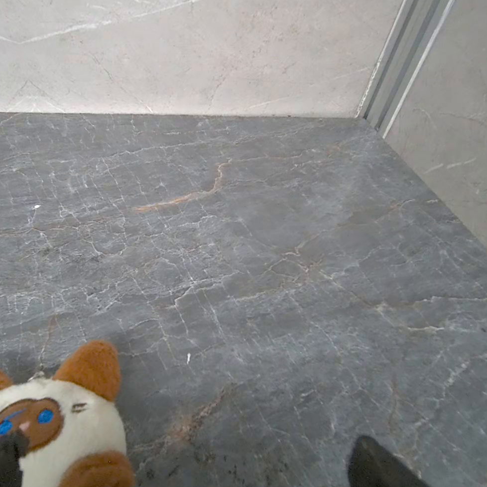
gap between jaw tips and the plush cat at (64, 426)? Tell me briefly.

Something like 2.6 in.

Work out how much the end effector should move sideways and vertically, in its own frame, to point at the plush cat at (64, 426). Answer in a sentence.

Move 2.1 in to the left and 1.1 in down.

